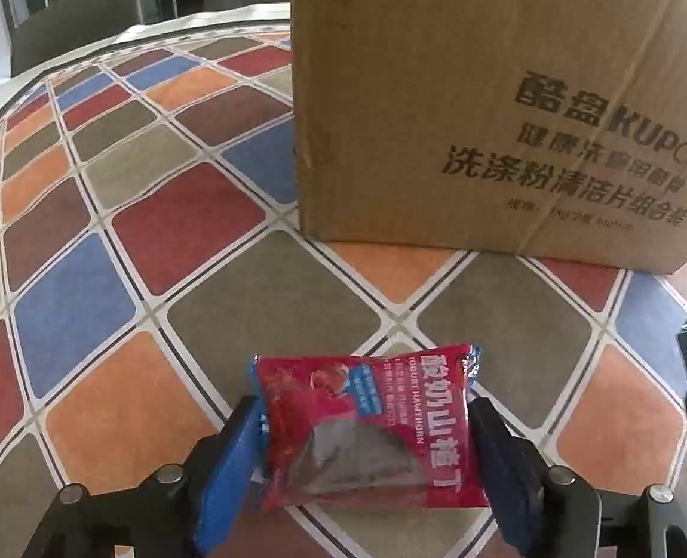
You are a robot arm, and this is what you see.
<question>Quick one: depth of the red hawthorn snack packet located at (370,440) (inches)?</question>
<answer>I'd estimate 3.7 in.</answer>
<question>how far away is the brown cardboard box located at (519,112) from the camera in this shot
In inches, please.</question>
<answer>Looks like 3.8 in.</answer>
<question>Looking at this photo, what's the depth of the point at (98,415) (inches)?</question>
<answer>Maybe 4.5 in.</answer>
<question>Does the point at (640,283) or the diamond-patterned tablecloth located at (71,309) sit farther from the camera?</question>
<answer>That's the point at (640,283).</answer>
<question>The point at (104,554) and the point at (306,522): which is further from the camera?</question>
<answer>The point at (306,522) is the farther one.</answer>
<question>Quick one: depth of the point at (569,166) (inches)?</question>
<answer>Roughly 4.4 in from the viewpoint.</answer>
<question>Depth comparison between the point at (55,212) and the point at (339,142): which is farther?</question>
<answer>Probably the point at (55,212).</answer>
